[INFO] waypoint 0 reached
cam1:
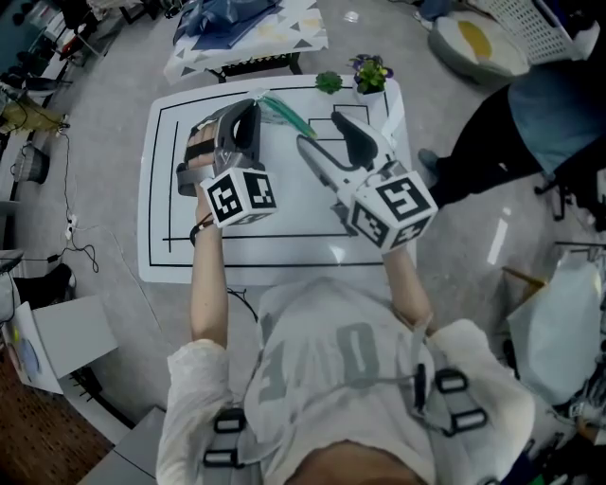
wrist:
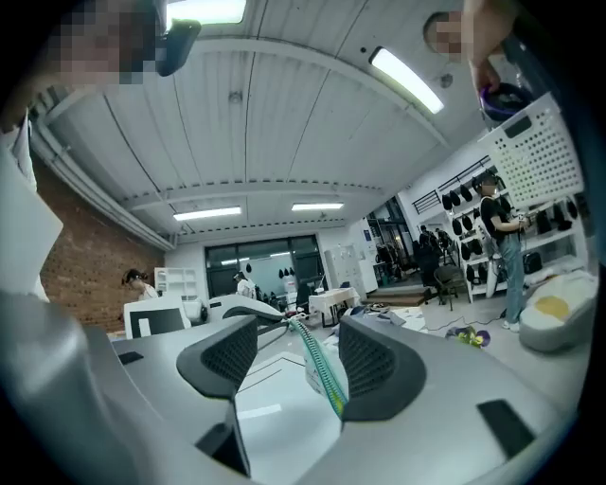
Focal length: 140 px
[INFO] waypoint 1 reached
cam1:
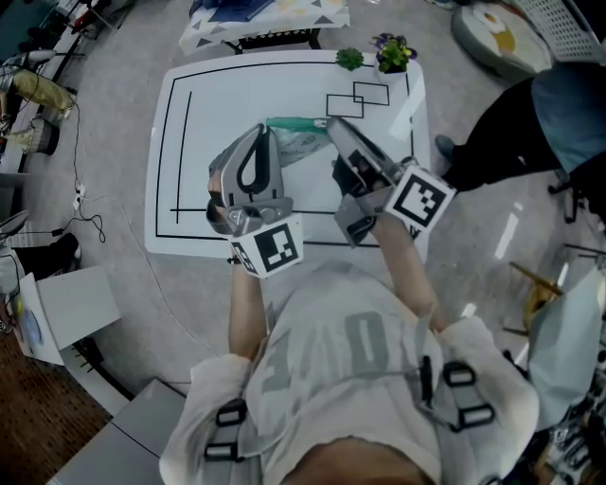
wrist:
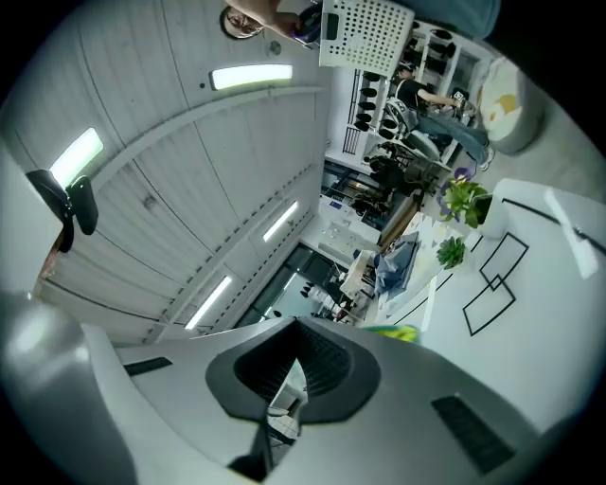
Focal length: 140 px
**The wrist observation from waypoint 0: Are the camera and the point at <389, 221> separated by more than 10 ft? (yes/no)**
Yes.

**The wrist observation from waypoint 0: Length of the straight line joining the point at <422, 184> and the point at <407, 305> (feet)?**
Just about 20.1 ft.

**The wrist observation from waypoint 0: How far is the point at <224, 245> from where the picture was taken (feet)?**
The depth is 13.3 ft.

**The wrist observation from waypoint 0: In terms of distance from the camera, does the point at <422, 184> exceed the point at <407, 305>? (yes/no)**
Yes.

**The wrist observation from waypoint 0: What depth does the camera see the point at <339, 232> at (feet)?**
About 15.7 ft from the camera.

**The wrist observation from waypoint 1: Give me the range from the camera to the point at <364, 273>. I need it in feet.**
Close to 8.6 ft.

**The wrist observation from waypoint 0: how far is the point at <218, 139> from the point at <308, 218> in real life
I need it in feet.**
10.7 ft or so.

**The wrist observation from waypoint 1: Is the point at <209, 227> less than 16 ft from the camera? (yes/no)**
Yes.

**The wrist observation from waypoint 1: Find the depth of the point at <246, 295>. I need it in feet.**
Somewhere near 12.5 ft.

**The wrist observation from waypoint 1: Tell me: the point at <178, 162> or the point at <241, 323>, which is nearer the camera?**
Should be the point at <178, 162>.

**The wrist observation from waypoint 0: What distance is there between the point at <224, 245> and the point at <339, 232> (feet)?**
I get 12.4 ft.

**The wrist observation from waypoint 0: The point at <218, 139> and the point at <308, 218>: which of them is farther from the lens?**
The point at <308, 218>, I'd say.

